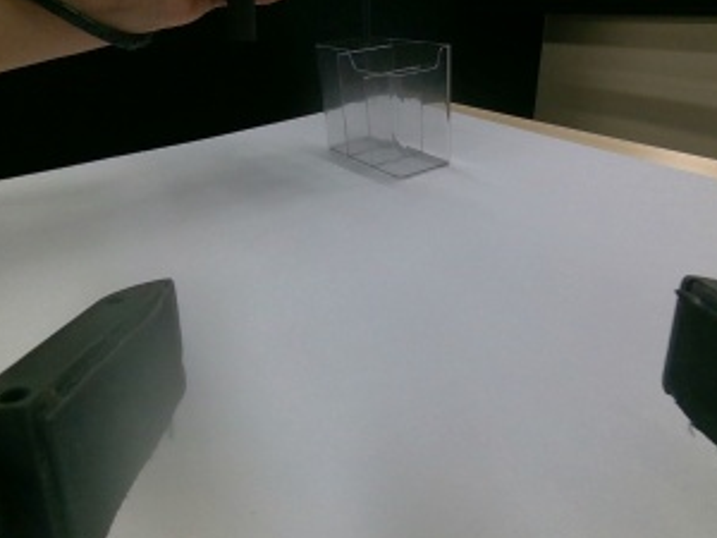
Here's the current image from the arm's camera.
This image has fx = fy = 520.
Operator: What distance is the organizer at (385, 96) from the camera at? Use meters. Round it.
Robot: approx. 0.41 m
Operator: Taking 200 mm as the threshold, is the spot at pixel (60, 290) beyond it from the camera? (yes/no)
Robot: yes
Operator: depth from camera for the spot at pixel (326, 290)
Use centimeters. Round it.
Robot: approx. 30 cm
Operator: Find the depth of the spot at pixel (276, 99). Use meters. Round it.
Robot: approx. 1.13 m
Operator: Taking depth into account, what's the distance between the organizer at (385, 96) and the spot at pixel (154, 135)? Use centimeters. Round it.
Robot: approx. 83 cm
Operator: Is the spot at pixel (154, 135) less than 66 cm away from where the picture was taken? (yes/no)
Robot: no
